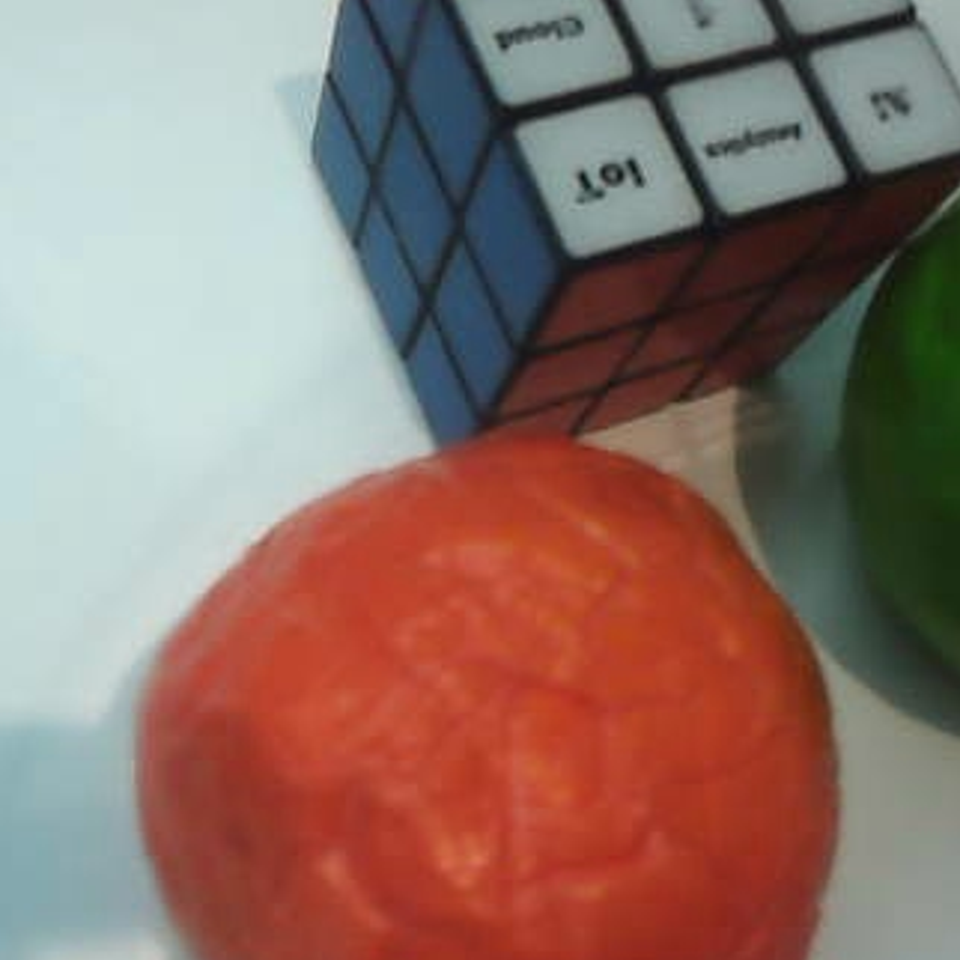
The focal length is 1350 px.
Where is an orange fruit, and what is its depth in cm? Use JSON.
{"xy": [490, 779], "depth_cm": 11.2}
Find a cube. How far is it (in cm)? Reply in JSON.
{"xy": [636, 129], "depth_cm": 14.8}
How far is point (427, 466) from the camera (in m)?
0.133
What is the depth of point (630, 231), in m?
0.145
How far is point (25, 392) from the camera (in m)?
0.187
